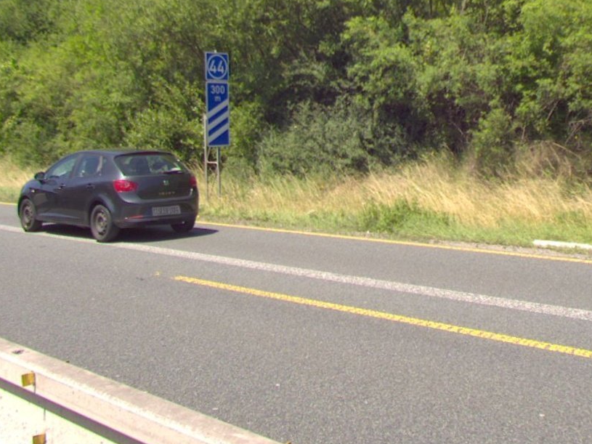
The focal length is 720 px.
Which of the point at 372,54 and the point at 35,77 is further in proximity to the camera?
the point at 35,77

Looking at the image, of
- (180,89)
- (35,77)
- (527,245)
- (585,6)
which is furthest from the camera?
(35,77)

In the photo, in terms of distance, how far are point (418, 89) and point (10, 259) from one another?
920 centimetres

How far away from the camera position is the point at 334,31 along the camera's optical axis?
17.7m

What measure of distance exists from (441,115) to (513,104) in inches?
69.4

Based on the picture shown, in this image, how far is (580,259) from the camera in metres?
9.18

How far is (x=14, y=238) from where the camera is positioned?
42.4ft

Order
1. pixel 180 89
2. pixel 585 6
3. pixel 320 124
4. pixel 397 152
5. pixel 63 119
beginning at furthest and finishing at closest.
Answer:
pixel 63 119, pixel 180 89, pixel 320 124, pixel 397 152, pixel 585 6

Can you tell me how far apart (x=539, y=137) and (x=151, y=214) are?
26.5 ft

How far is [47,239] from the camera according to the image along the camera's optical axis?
12842 millimetres

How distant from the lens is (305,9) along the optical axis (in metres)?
18.1

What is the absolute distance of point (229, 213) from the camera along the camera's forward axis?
10345mm

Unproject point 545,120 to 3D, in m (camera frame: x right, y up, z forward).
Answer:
(4.57, 1.78, 12.80)

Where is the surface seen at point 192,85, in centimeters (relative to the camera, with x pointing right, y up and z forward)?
(-316, 410, 2233)

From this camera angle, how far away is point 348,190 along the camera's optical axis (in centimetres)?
1574

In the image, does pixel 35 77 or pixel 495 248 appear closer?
pixel 495 248

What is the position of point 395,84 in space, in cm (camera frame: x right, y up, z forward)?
(216, 288, 1534)

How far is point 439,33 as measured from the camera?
47.9ft

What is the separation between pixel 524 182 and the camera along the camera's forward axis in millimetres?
13296

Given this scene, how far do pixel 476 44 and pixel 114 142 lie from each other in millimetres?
14616

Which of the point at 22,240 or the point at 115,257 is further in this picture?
the point at 22,240

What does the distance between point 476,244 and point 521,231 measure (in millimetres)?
700

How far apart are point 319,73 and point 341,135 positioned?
1.57 meters
